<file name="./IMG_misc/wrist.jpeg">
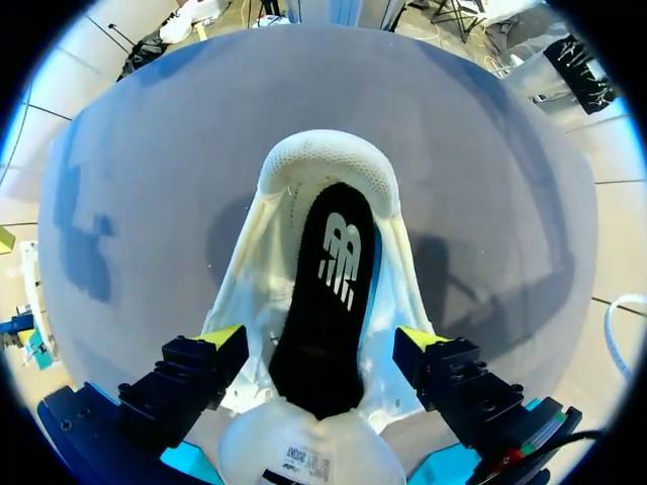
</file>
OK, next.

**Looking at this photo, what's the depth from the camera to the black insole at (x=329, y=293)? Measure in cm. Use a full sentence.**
The distance between the lens and the black insole at (x=329, y=293) is 13.9 centimetres.

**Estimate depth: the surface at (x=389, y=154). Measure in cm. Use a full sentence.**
By my estimate, the surface at (x=389, y=154) is 17.1 centimetres from the camera.

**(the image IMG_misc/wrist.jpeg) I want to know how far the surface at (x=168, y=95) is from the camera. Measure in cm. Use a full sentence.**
Measured from the camera, the surface at (x=168, y=95) is 16.0 centimetres away.

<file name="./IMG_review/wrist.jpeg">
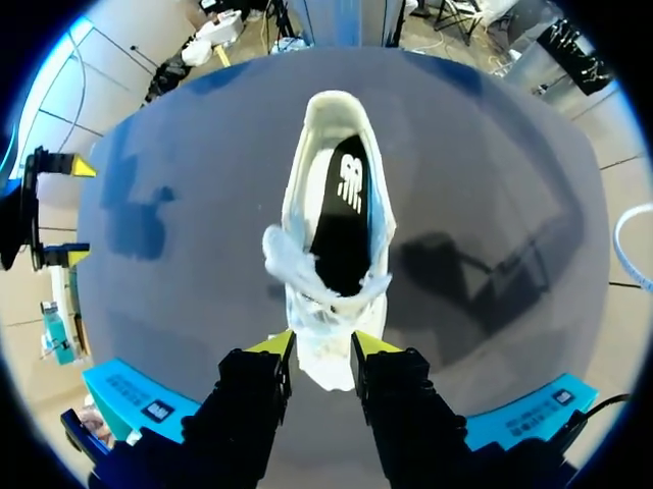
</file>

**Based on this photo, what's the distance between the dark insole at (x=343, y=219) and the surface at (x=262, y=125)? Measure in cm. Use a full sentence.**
The estimated distance from the surface at (x=262, y=125) to the dark insole at (x=343, y=219) is 19.0 centimetres.

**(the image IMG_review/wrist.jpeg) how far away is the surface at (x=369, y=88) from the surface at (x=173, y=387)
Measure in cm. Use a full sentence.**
Going straight from the surface at (x=173, y=387) to the surface at (x=369, y=88) covers 62.4 centimetres.

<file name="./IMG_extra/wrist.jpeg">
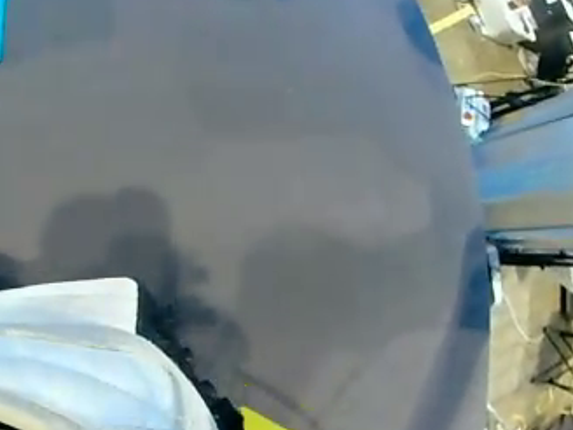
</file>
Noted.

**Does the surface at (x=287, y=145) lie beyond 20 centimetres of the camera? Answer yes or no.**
yes

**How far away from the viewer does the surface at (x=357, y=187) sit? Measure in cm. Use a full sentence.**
Relative to the camera, the surface at (x=357, y=187) sits at a depth of 45.5 centimetres.

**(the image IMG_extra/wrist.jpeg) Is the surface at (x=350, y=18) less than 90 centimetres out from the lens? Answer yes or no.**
yes

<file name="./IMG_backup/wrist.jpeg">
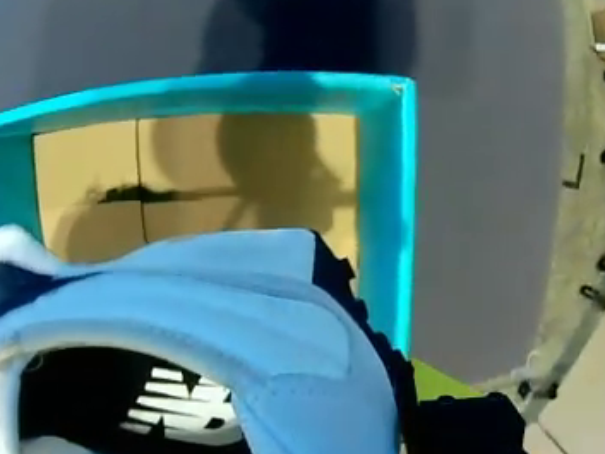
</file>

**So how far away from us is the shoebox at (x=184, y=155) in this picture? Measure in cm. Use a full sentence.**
From where the picture was taken, the shoebox at (x=184, y=155) is about 32.0 centimetres away.

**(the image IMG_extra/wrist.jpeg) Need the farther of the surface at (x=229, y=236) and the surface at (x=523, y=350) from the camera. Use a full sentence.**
Of the surface at (x=229, y=236) and the surface at (x=523, y=350), the one sitting further away is the surface at (x=523, y=350).

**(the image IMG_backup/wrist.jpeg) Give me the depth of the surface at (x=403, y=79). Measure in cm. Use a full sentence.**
The scene depth at the surface at (x=403, y=79) is 17.8 centimetres.

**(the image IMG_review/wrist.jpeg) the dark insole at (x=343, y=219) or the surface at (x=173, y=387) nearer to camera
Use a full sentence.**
Depth-wise, of the dark insole at (x=343, y=219) and the surface at (x=173, y=387), the nearer is the dark insole at (x=343, y=219).

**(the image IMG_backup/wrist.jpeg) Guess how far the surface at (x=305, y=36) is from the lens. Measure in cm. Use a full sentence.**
Measured from the camera, the surface at (x=305, y=36) is 30.1 centimetres away.

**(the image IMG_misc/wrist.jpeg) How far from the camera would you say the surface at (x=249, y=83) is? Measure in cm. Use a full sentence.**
The distance between the camera and the surface at (x=249, y=83) comes out to 16.3 centimetres.

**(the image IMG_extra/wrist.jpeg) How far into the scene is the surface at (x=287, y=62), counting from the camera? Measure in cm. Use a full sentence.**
The surface at (x=287, y=62) sits 44.3 centimetres from the camera.

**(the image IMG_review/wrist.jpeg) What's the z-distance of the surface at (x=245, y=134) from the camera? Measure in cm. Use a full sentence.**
Looking through the camera, the surface at (x=245, y=134) is about 26.6 centimetres away.

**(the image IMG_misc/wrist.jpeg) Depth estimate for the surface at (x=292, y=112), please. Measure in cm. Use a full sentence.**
The depth of the surface at (x=292, y=112) is 16.7 centimetres.

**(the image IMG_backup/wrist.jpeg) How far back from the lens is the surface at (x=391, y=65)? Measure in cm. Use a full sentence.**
The range from the camera to the surface at (x=391, y=65) is 30.7 centimetres.

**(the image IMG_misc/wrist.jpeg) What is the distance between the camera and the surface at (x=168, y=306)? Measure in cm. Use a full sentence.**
The range from the camera to the surface at (x=168, y=306) is 17.8 centimetres.

